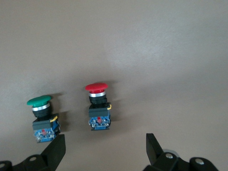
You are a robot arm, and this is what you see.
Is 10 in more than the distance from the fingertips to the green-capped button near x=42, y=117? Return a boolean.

True

